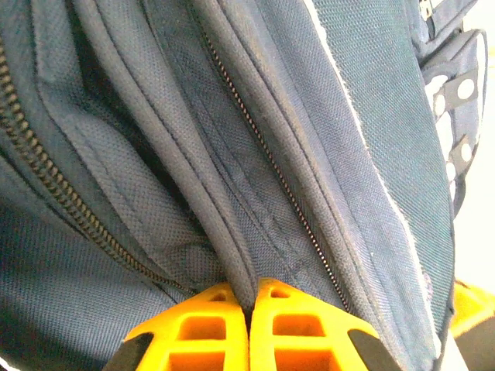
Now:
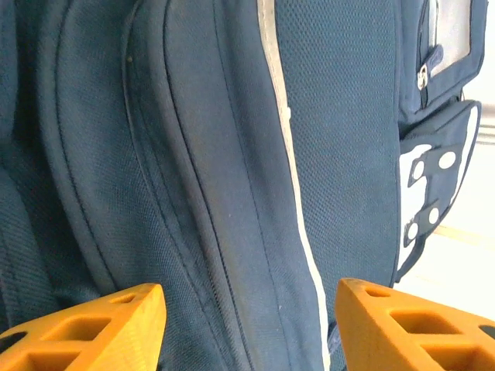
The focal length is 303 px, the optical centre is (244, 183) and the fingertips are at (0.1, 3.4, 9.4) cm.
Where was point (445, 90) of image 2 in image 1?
[450, 19]
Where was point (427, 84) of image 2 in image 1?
[431, 13]
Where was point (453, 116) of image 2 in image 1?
[462, 46]
